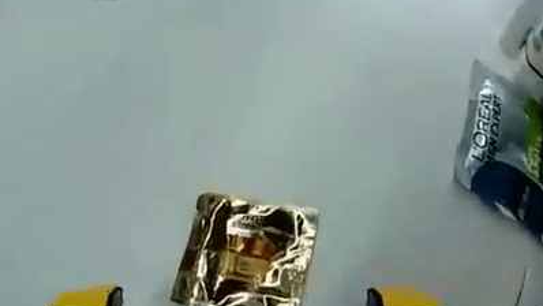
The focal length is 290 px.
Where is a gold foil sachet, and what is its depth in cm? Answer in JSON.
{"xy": [247, 258], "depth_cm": 14.0}
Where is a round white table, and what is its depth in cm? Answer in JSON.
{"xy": [213, 38], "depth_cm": 20.0}
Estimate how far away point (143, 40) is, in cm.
21.0
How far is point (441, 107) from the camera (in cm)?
15.9
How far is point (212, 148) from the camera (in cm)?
16.6
